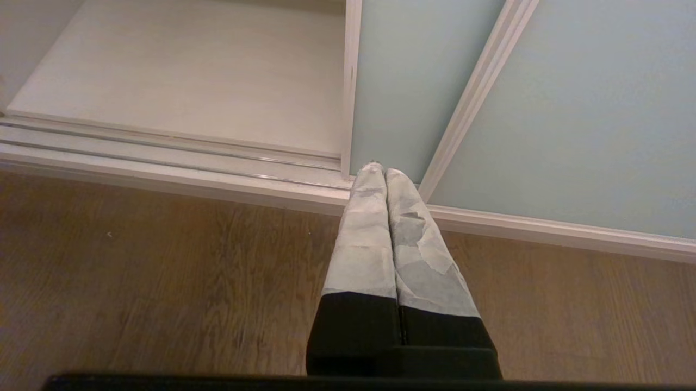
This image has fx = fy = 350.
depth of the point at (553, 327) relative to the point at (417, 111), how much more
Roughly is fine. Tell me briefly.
Close to 169 mm.
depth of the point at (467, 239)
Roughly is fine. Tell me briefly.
Estimated at 741 mm.
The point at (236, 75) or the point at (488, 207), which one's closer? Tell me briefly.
Pretty sure it's the point at (488, 207).
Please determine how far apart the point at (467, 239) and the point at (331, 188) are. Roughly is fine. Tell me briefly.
Estimated: 306 mm.
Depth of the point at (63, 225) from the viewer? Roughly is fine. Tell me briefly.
Somewhere near 713 mm.
